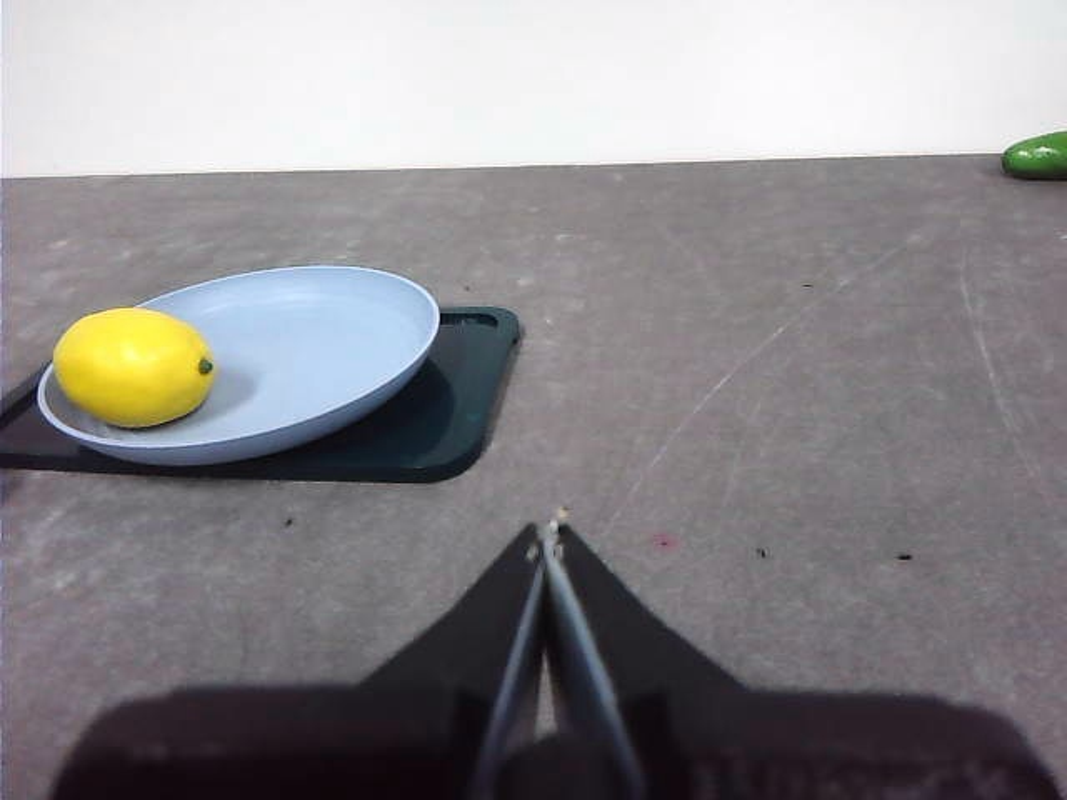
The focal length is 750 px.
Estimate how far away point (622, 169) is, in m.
0.727
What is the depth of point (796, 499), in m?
0.317
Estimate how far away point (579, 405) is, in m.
0.387
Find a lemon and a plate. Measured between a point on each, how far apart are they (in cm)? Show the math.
Lemon: at (135, 367), depth ≈ 34.4 cm
Plate: at (317, 342), depth ≈ 43.6 cm
Offset across the image ≈ 5.7 cm
Depth offset = 43.6 - 34.4 = 9.2 cm
Total distance = sqrt(offset across the image^2 + depth offset^2) = sqrt(5.7^2 + 9.2^2) = 10.8 cm
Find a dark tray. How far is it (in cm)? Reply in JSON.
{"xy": [427, 434], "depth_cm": 36.4}
